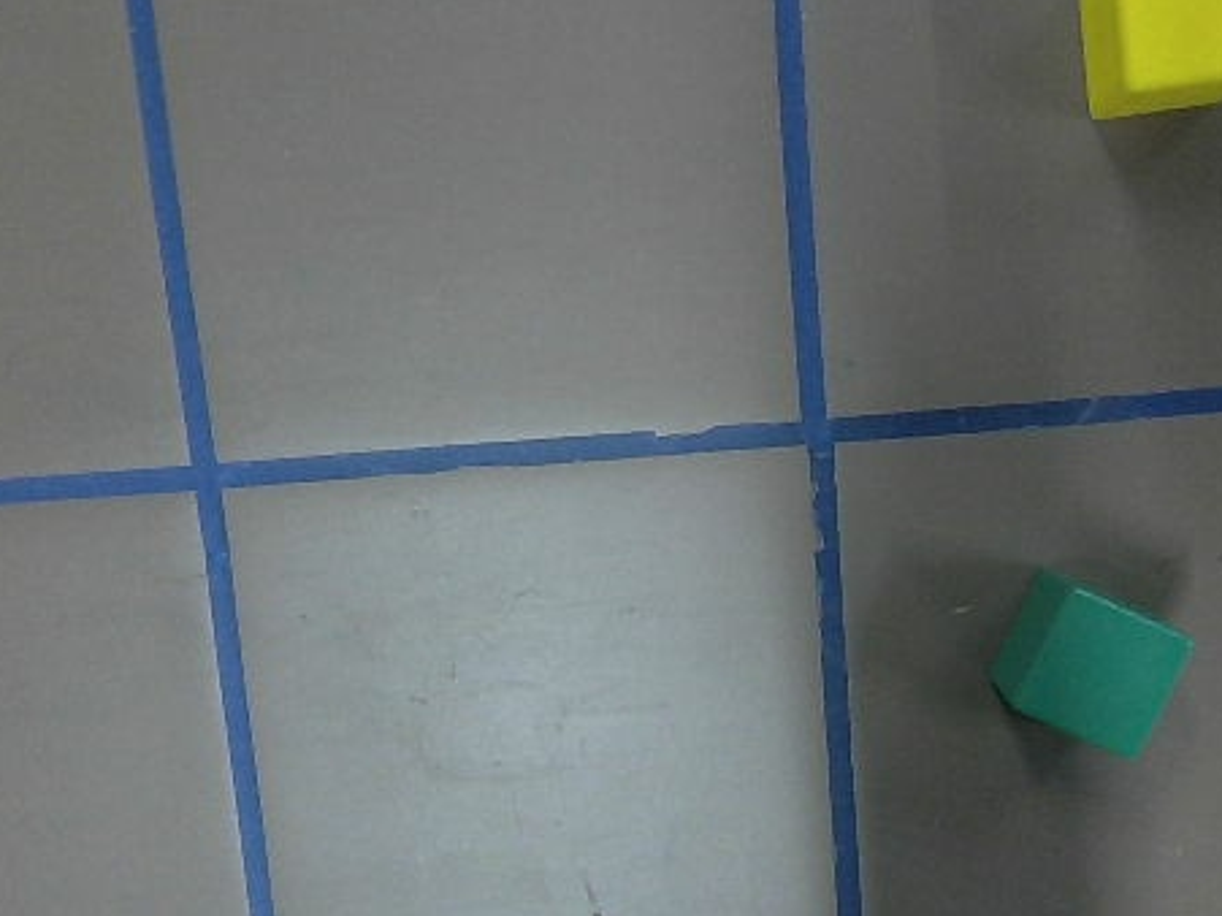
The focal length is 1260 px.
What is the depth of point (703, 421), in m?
0.488
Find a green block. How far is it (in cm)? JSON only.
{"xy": [1087, 662], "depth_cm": 44.6}
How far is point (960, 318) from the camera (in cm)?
48.0
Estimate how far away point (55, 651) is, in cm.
50.5
